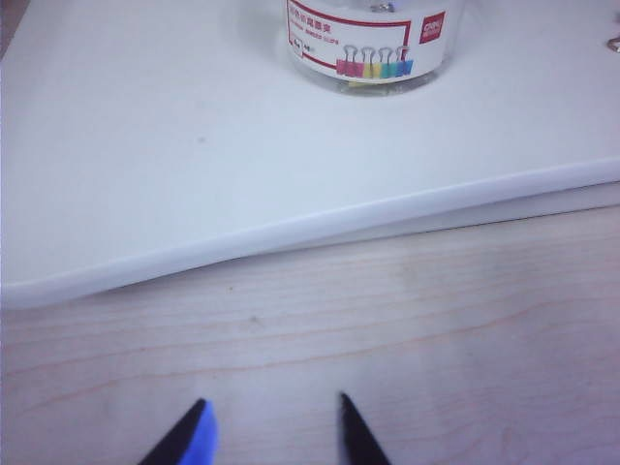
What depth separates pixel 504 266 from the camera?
24.4cm

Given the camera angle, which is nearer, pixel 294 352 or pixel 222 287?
pixel 294 352

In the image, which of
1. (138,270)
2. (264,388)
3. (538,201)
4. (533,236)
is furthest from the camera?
(533,236)

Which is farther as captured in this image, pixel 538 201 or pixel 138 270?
pixel 538 201

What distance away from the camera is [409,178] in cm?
20.6

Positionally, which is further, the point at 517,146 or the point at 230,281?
the point at 230,281

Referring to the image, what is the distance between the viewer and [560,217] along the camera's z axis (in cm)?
26.4

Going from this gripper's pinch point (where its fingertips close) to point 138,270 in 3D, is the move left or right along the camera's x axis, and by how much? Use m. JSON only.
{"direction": "left", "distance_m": 0.065}

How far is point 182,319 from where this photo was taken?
0.23 meters

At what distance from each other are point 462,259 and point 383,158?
0.258 feet

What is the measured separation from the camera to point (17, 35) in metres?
0.29

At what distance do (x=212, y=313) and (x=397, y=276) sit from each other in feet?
0.33

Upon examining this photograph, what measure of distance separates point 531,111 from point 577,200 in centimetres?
5.6

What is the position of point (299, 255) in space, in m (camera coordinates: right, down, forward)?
(-0.010, 0.012, 0.250)

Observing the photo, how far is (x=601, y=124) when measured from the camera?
0.746ft

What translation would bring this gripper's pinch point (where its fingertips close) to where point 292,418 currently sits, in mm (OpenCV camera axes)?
(-2, 45, 102)

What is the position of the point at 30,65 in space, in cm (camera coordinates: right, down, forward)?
(-17.3, -10.1, 26.4)

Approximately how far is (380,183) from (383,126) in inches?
1.60

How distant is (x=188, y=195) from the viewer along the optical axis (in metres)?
0.20

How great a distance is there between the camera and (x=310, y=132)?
0.23 metres

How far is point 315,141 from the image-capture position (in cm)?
22.2

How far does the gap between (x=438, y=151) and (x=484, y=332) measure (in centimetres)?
9.3

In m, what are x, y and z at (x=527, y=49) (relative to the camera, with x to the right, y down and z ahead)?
(0.127, -0.112, 0.268)

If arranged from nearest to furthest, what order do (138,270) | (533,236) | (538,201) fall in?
(138,270) → (538,201) → (533,236)

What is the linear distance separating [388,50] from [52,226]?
0.18m

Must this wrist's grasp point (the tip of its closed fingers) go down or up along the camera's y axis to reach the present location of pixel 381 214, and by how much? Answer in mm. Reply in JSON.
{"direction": "up", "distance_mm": 47}

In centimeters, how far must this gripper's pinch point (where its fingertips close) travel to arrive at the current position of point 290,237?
10.6
